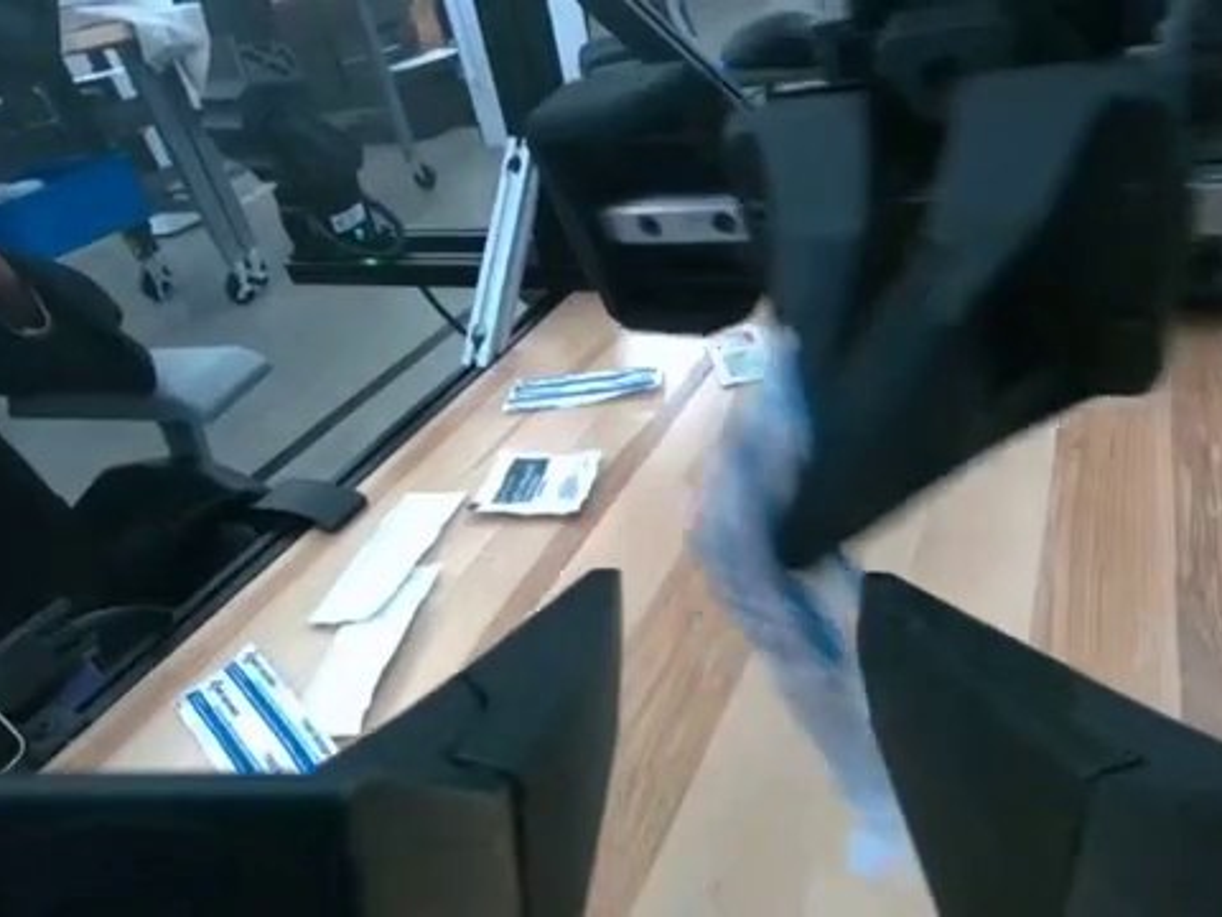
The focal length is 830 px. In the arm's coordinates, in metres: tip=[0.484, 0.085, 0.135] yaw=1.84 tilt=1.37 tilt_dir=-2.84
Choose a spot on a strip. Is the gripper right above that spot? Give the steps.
Strip: pixel (757, 541)
Spot straight below the gripper: below the picture
Offset right in the picture ~ 0.002 m
Offset up in the picture ~ 0.008 m
Picture right, in the arm's axes = (cos(yaw), sin(yaw)) = (cos(1.84), sin(1.84)) = (-0.266, 0.964)
Picture up, in the arm's axes = (-sin(yaw), cos(yaw)) = (-0.964, -0.266)
Move = offset right * picture right + offset up * picture up = 0.002 * (-0.266, 0.964) + 0.008 * (-0.964, -0.266) = (-0.008, 0.000) m
Target = tip + move = (0.484, 0.085) + (-0.008, 0.000) = (0.476, 0.085) m
Distance to move = sqrt((-0.008)**2 + 0.000**2) = 0.008 m
Lined up (within 0.02 m)? 0.008 < 0.02, so yes
